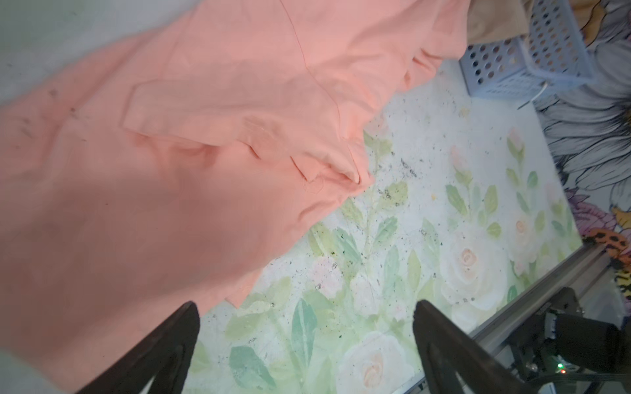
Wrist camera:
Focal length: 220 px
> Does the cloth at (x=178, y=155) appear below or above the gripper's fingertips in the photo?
Above
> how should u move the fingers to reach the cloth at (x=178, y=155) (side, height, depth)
Left by 10.7 cm, up by 2.8 cm, forward by 12.0 cm
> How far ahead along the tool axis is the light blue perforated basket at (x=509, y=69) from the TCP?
Approx. 30.2 cm
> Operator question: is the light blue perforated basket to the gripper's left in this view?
No
